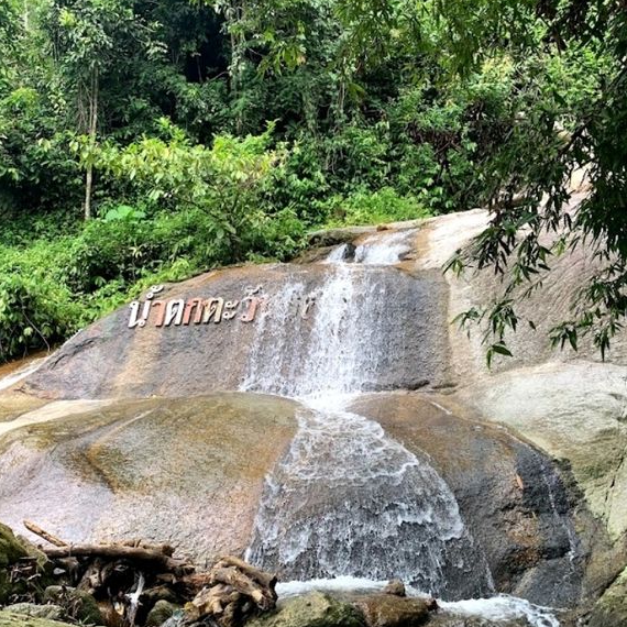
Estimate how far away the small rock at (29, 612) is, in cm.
446.9
